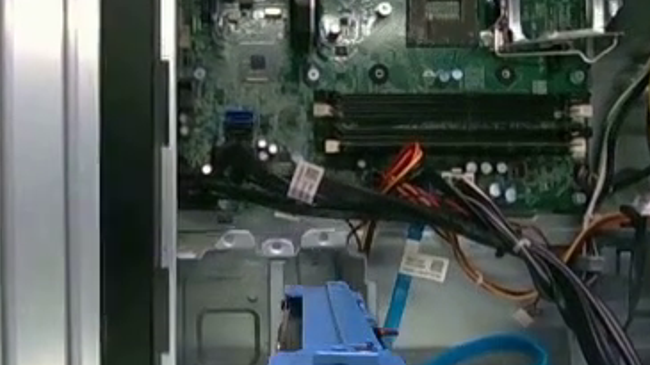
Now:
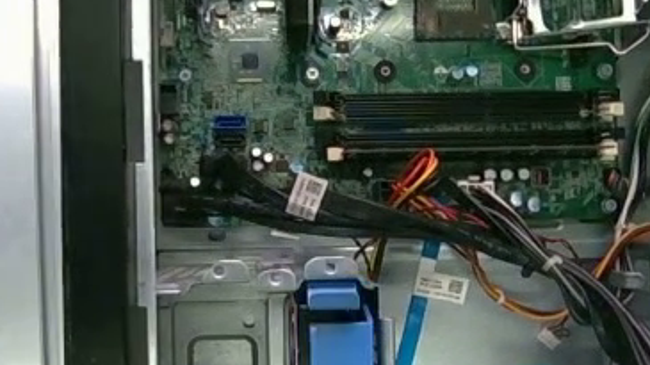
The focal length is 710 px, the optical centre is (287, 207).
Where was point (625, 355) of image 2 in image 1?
[582, 325]
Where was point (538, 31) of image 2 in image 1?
[518, 39]
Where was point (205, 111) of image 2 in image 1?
[217, 106]
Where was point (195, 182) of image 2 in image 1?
[206, 170]
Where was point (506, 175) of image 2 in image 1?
[486, 168]
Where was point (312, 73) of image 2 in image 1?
[313, 74]
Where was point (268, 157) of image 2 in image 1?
[272, 148]
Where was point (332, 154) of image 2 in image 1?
[329, 146]
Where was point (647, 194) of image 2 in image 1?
[614, 189]
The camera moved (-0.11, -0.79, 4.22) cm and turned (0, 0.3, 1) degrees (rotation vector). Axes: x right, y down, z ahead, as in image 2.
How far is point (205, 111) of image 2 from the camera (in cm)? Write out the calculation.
Match in image 1: (217, 106)
Lens distortion: small
Without the rotation = (217, 106) rotated by (0, -0.3, -1) degrees = (211, 107)
Shift in x = 211 - 205 = 6 px, too small to triangulate
Depth ~ 37.1 cm
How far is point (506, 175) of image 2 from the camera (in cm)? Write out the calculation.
Match in image 1: (486, 168)
Lens distortion: small
Without the rotation = (486, 168) rotated by (0, -0.3, -1) degrees = (481, 165)
Shift in x = 481 - 506 = -25 px
Pixels from centre = 481 - 287 = 194 px
Depth = (focal length * move right - pixels from centre * move ahead) / shift = (710 * (-0.11) - 194 * 4.22) / (-25) = (-78.1 - 818.68) / (-25) = -896.78 / (-25) = 35.9 cm
